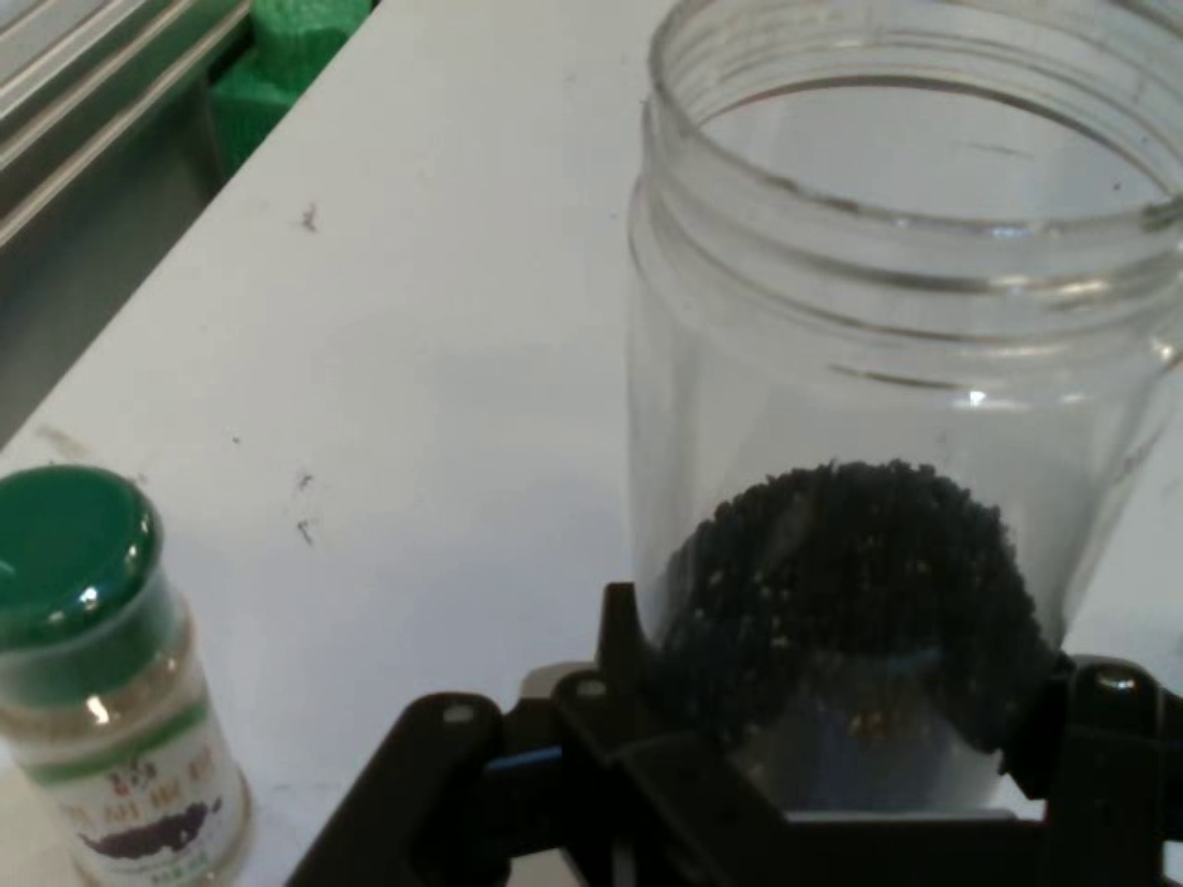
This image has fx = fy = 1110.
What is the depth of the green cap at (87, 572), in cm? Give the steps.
Physical size ≈ 3.8 cm
Opposite edges: (87, 468), (87, 695)
Apparent size = 695 − 468 = 227 px
Depth = focal length × physical size ÷ apparent size = 1110 × 3.8 ÷ 227 = 18.6 cm
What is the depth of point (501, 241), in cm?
41.6
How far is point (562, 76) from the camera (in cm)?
50.4
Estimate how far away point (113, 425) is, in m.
0.342
